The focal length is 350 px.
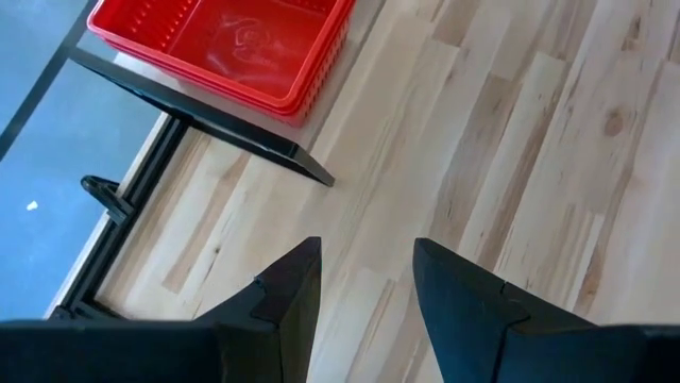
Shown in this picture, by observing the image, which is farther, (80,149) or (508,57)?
(80,149)

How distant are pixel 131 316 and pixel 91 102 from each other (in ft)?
4.79

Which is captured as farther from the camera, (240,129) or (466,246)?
(466,246)

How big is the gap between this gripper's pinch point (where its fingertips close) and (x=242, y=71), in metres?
0.23

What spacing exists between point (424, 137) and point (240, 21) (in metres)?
0.24

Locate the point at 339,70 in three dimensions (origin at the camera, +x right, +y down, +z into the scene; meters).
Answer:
(-0.003, -0.102, 0.283)

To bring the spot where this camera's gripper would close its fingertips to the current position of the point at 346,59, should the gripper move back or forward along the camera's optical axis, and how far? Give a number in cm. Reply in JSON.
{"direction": "forward", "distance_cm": 17.5}

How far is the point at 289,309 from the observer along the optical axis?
0.06 metres

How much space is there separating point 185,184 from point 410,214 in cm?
28.0

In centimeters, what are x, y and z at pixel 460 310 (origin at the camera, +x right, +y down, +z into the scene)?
(2.6, 2.5, 7.5)

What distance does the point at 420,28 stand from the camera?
17.66 inches

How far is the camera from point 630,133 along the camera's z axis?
39.7 cm

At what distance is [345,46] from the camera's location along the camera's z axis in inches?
11.24

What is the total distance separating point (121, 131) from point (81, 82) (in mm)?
327

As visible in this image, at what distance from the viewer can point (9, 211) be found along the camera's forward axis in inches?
55.03

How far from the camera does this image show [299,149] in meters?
0.24

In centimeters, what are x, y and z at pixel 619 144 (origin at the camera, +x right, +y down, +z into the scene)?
(32.2, -5.9, 39.5)

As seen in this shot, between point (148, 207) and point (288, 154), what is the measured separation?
285mm

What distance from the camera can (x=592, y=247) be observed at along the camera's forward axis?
14.76 inches

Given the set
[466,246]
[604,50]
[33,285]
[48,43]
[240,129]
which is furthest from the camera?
[48,43]

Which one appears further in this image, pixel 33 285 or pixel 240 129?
pixel 33 285

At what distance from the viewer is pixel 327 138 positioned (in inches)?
16.81

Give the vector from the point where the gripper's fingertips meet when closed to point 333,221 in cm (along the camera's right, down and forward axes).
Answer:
(-2.1, 1.3, 29.5)

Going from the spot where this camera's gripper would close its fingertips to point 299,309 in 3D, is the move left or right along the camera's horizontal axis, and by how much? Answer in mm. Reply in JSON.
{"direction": "left", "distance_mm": 19}

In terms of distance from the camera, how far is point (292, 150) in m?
0.24

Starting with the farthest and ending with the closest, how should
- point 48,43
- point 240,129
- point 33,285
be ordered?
point 48,43 > point 33,285 > point 240,129

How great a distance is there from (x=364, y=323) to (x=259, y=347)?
0.35 metres
